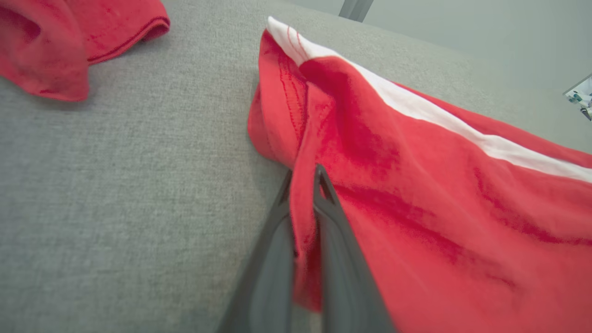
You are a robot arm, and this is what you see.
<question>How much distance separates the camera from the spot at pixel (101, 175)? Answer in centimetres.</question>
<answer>10</answer>
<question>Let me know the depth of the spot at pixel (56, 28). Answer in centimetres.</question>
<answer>9</answer>
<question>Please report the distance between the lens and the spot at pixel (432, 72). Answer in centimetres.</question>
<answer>25</answer>
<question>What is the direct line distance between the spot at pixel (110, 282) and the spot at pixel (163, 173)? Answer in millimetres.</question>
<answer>48</answer>
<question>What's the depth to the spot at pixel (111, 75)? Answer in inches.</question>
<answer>5</answer>
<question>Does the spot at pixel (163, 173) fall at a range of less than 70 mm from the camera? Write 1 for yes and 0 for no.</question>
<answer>0</answer>
